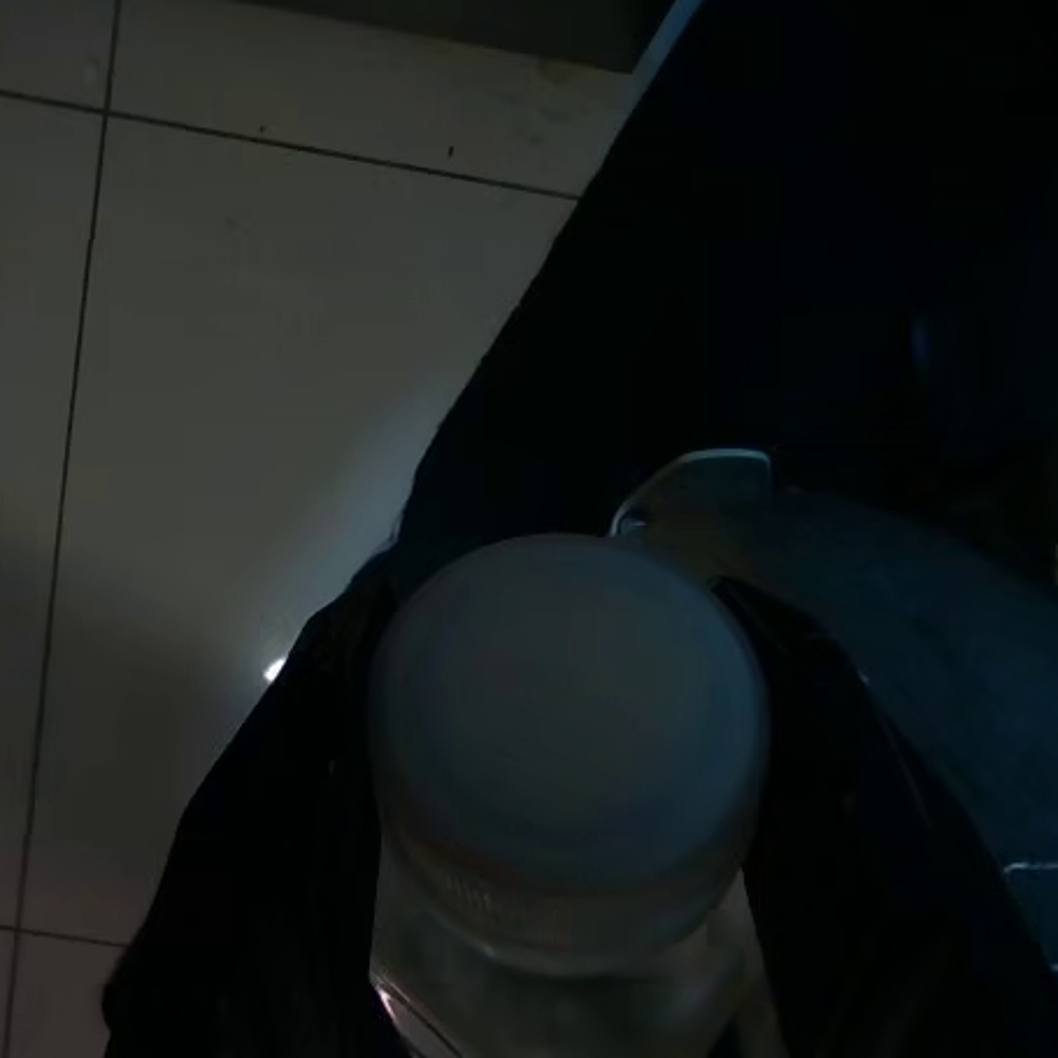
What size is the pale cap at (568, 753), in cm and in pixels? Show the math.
Actual size ≈ 4.0 cm
Endpoints: (568, 535), (568, 970)
Size in pixels = 970 - 535 = 435 px
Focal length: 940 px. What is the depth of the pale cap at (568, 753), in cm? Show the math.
Depth = focal length * actual size / size in pixels = 940 * 4.0 / 435 = 8.6 cm
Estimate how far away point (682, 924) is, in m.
0.080
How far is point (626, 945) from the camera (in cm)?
8.1
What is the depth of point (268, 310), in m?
0.654
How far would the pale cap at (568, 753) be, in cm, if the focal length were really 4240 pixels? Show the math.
Depth = focal length * actual size / size in pixels = 4240 * 4.0 / 435 = 39.0 cm
